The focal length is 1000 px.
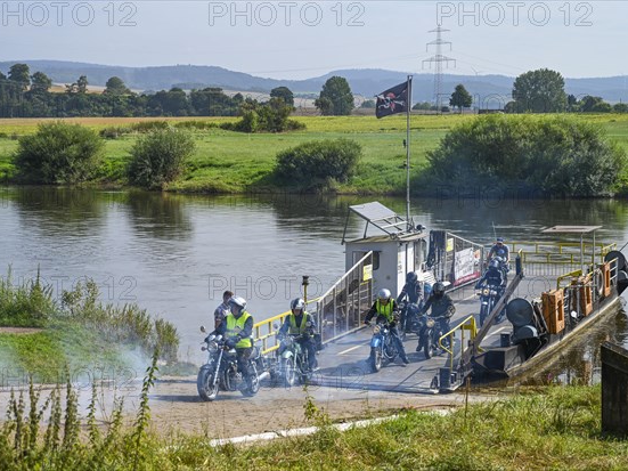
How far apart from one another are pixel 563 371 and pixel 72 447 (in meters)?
17.4

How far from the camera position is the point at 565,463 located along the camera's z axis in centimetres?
903

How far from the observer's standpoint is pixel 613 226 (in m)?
53.7

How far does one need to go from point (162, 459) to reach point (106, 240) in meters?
40.9

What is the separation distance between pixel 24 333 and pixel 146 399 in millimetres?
15004

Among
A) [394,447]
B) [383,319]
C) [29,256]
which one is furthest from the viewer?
[29,256]

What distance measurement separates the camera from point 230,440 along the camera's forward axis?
34.6 ft

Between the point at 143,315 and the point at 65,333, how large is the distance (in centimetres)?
226

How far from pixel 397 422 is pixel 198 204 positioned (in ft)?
191

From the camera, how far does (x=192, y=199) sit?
73.2 meters

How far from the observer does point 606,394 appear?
9.94 m

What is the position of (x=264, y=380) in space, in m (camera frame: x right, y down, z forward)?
(-0.87, 2.58, 17.93)

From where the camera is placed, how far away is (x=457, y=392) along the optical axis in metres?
18.0

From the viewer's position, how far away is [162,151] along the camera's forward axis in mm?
79764

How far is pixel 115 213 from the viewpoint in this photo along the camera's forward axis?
6114 centimetres

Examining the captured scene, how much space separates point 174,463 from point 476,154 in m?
65.0

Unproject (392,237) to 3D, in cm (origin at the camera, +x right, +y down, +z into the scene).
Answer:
(193, 6, 2463)

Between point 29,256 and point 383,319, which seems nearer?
point 383,319

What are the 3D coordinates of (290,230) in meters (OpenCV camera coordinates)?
(-1.25, -0.24, 52.51)

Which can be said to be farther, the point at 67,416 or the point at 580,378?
the point at 580,378

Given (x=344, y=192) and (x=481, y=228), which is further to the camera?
(x=344, y=192)

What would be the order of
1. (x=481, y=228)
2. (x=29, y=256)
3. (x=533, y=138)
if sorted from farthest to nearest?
1. (x=533, y=138)
2. (x=481, y=228)
3. (x=29, y=256)

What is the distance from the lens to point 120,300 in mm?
31570
